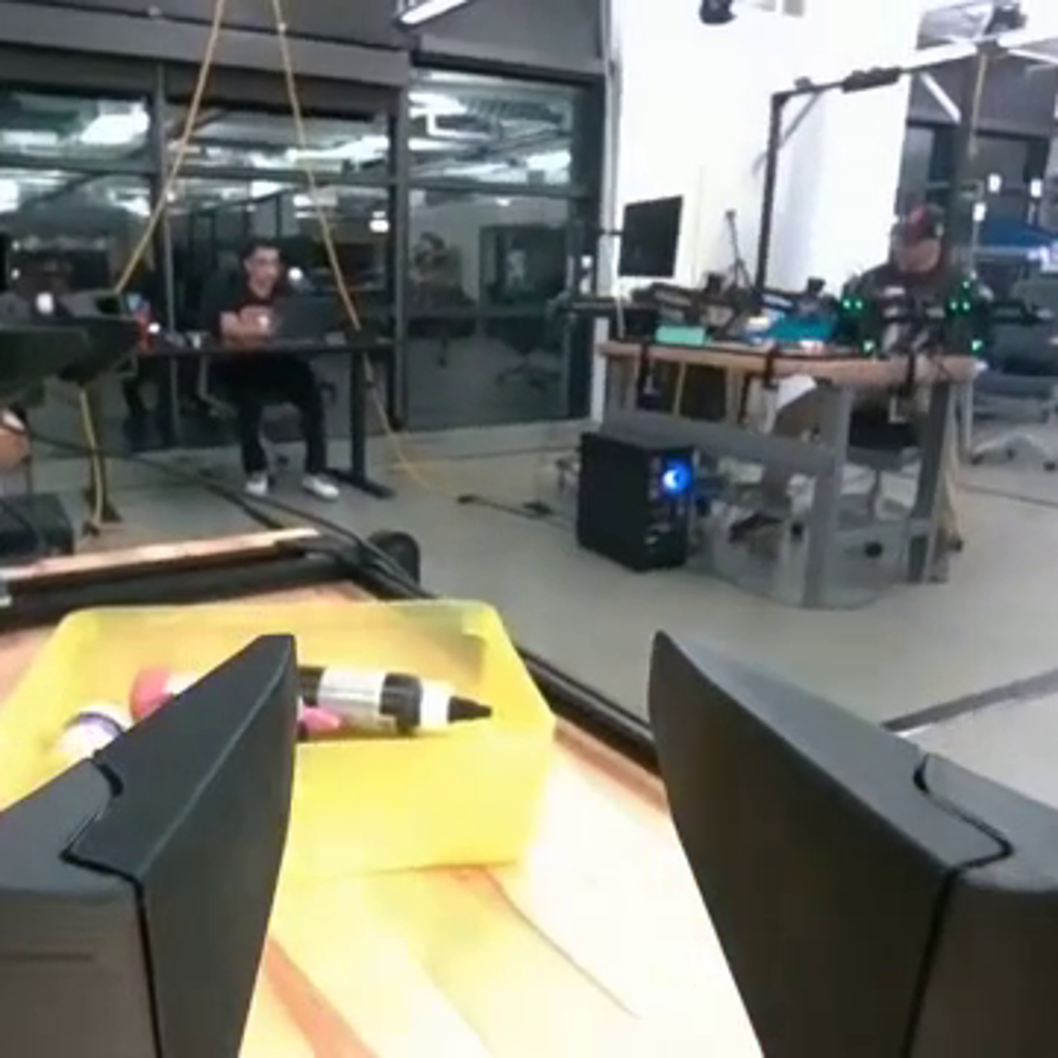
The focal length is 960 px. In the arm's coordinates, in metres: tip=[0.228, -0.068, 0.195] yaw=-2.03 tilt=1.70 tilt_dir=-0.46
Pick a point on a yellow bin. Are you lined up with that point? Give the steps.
Yellow bin: at (398, 806)
Where the gripper would land, going straight down: below the picture
Gap right in the picture ~ -0.017 m
Gap up in the picture ~ 0.285 m
Picture right, in the arm's axes = (cos(yaw), sin(yaw)) = (cos(-2.03), sin(-2.03)) = (-0.443, -0.896)
Picture up, in the arm's axes = (-sin(yaw), cos(yaw)) = (0.896, -0.443)
Move = gap right * picture right + gap up * picture up = -0.017 * (-0.443, -0.896) + 0.285 * (0.896, -0.443) = (0.263, -0.111) m
Goal = tip + move = (0.228, -0.068) + (0.263, -0.111) = (0.491, -0.179) m
Distance to move = sqrt(0.263**2 + (-0.111)**2) = 0.285 m
Lined up (within 0.02 m)? 0.285 >= 0.02, so no
